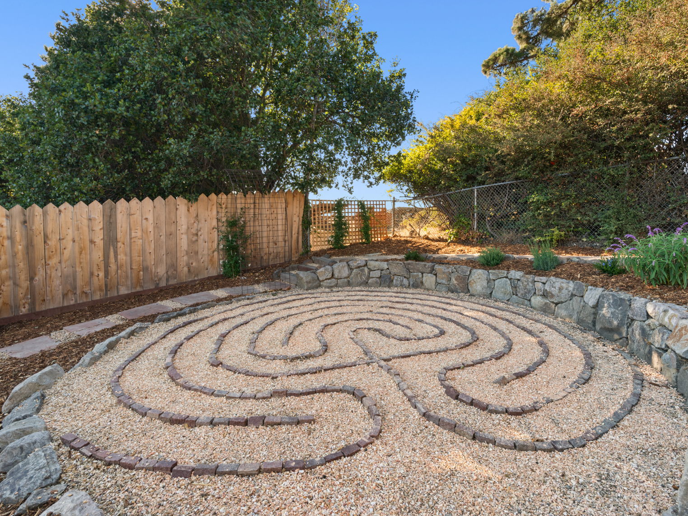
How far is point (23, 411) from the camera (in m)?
2.662
